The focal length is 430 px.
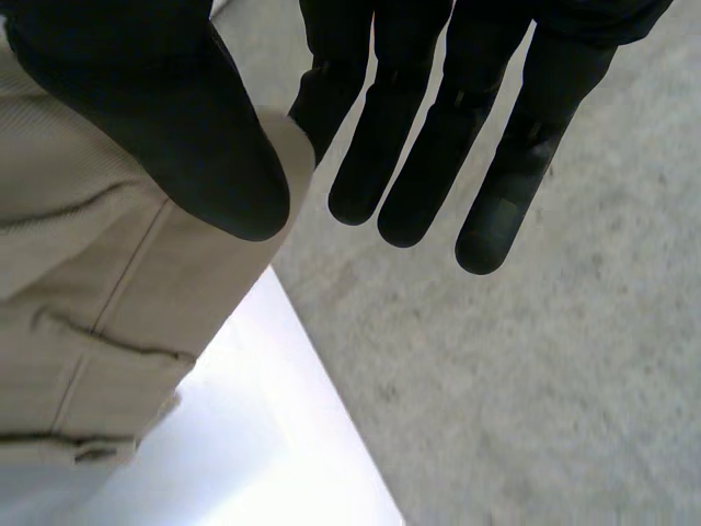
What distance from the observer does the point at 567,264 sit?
55.2 centimetres

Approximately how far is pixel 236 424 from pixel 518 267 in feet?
1.329

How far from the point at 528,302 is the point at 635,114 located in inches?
10.77

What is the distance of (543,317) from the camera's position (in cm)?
55.6

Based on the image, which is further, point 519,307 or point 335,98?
point 519,307

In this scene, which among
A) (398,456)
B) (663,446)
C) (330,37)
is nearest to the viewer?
(330,37)

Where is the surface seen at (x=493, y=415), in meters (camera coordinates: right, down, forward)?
(0.193, 0.206, 0.566)

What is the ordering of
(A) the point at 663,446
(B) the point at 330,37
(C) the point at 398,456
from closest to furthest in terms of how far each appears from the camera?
1. (B) the point at 330,37
2. (A) the point at 663,446
3. (C) the point at 398,456

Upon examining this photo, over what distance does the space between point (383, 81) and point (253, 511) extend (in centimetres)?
44.2

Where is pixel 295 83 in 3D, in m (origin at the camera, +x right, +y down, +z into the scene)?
(-0.091, -0.309, 0.757)

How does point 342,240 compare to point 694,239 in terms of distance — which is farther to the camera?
point 342,240

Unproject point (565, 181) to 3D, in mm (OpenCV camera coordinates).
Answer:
(289, -103, 566)

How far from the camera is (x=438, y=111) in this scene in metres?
0.135

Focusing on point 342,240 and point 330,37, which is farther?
point 342,240

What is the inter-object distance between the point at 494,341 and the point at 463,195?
0.207 meters

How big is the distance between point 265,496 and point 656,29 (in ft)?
2.402

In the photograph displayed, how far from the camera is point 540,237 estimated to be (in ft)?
1.869

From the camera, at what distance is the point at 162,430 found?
0.411 m

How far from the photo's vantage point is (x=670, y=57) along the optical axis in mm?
533

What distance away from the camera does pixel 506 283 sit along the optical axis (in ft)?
1.903

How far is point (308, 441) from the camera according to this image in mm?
543

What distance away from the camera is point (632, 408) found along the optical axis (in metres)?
0.506
